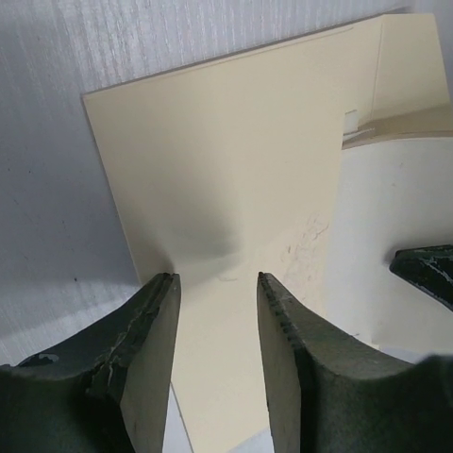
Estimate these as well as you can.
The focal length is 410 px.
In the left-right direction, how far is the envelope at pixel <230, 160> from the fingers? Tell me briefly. Roughly 0.5 centimeters right for the envelope at pixel <230, 160>.
